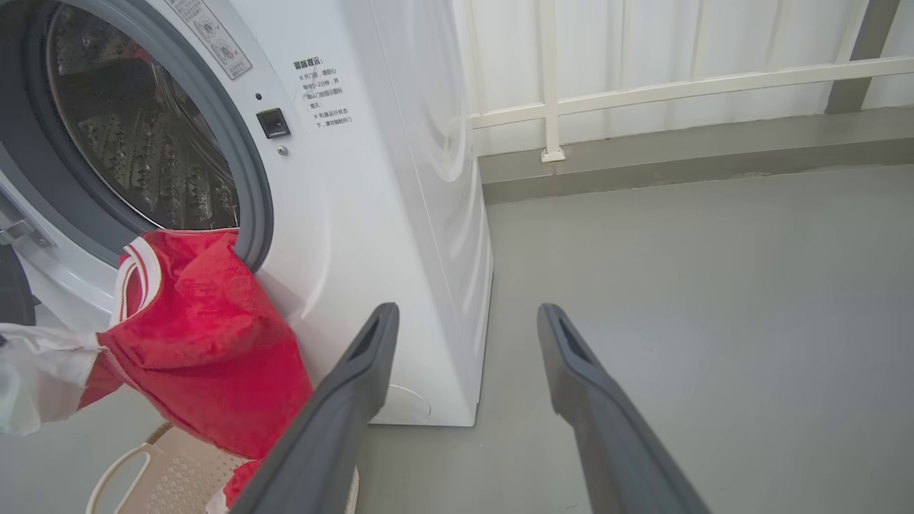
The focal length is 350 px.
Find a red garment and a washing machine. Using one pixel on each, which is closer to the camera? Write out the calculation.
Red garment: at (201, 343), depth ≈ 32.5 cm
Washing machine: at (208, 115), depth ≈ 27.2 cm
Depths: 27.2 < 32.5
Closer: washing machine
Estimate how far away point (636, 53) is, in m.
0.85
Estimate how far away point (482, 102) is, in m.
0.94
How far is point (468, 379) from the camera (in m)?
0.45
